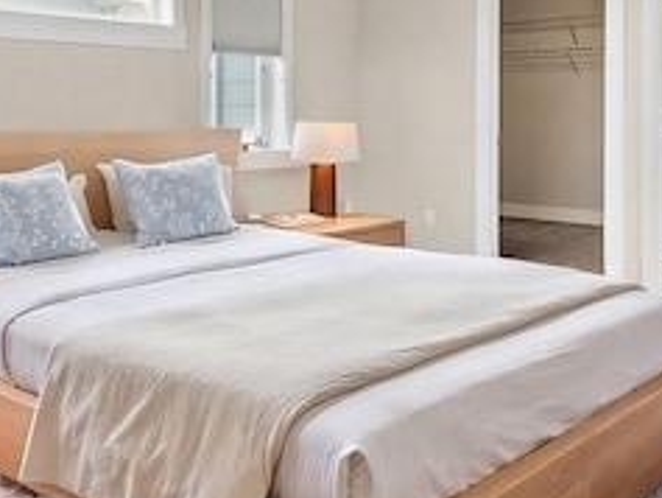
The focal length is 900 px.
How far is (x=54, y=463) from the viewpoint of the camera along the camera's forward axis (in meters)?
2.39

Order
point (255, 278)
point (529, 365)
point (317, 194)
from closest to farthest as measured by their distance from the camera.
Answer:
point (529, 365), point (255, 278), point (317, 194)

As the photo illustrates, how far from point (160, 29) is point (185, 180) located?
48.2 inches

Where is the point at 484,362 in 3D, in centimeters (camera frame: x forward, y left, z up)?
(244, -36, -27)

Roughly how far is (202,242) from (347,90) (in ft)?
9.09

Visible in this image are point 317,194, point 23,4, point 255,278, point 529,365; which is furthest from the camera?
point 317,194

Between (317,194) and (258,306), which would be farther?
(317,194)

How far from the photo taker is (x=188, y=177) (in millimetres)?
4153

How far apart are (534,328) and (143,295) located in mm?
1170

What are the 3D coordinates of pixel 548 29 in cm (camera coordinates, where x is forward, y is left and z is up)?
(873, -195, 206)

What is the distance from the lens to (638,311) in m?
3.05

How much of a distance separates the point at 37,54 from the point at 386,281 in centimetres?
221

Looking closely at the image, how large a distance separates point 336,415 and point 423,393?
24 cm

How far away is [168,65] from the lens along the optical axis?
4.98 metres

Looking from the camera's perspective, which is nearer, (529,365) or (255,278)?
(529,365)

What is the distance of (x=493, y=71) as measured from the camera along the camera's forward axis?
604 centimetres

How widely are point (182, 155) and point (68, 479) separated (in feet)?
9.26

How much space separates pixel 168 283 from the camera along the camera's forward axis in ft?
10.1

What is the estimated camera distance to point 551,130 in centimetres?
894

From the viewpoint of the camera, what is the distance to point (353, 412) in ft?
6.66

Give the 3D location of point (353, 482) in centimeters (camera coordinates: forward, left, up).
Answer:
(190, -3, -45)

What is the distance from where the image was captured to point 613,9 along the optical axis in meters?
5.62

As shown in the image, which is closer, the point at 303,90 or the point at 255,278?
the point at 255,278
